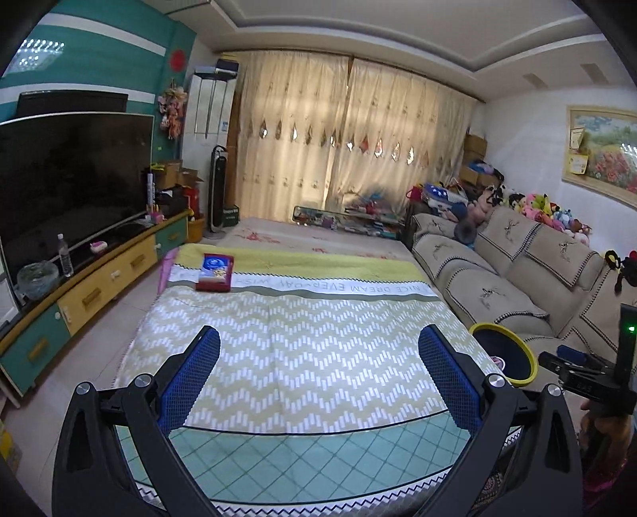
Work out how far the flat red box @ (215,273) is from the camera's viewpoint. In metres, please. Number only.
Answer: 0.44
Work out how far the spot at (456,205) is from the camera's viewpoint. In metres, please. Number only.
Answer: 2.21
Work out how far the spot at (475,354) is from the camera's viewpoint. In metres, please. Number only.
Answer: 0.37
